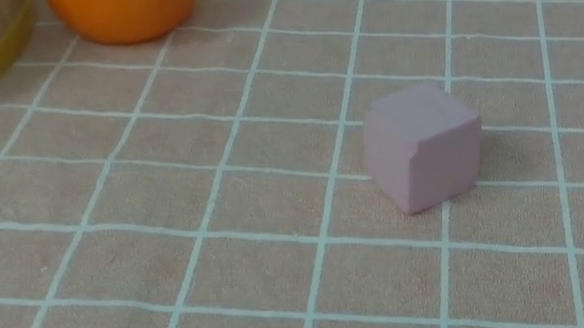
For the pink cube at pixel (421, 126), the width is 0.052 meters.
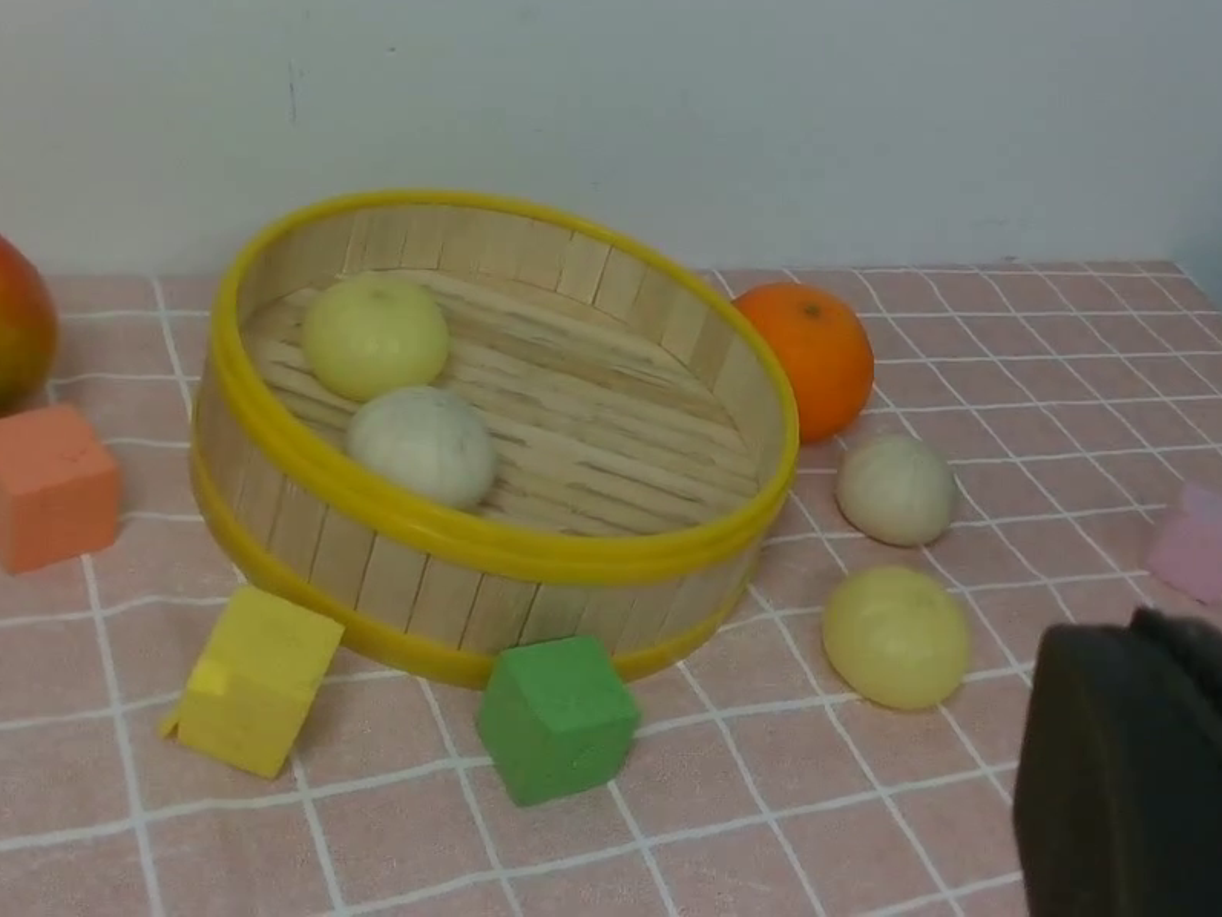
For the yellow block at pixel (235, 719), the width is 0.034 meters.
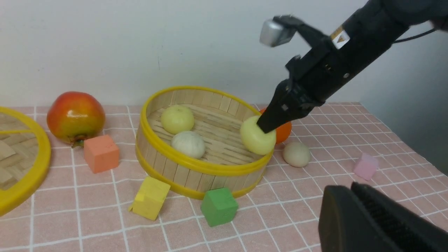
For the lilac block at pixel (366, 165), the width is 0.038 meters.
